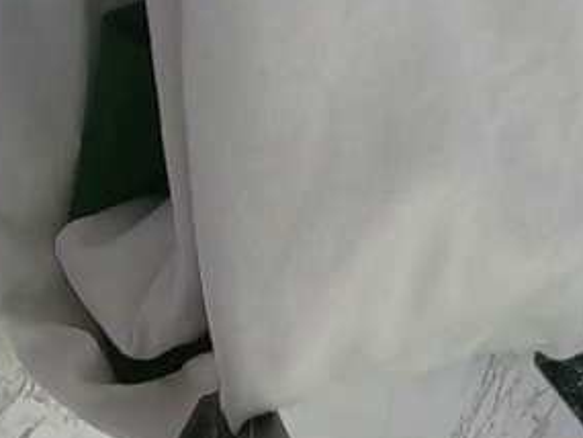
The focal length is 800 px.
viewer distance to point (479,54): 17 centimeters
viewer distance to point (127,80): 17 centimeters
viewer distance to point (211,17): 13 centimeters
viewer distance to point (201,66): 13 centimeters
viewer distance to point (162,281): 16 centimeters
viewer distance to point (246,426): 12 centimeters
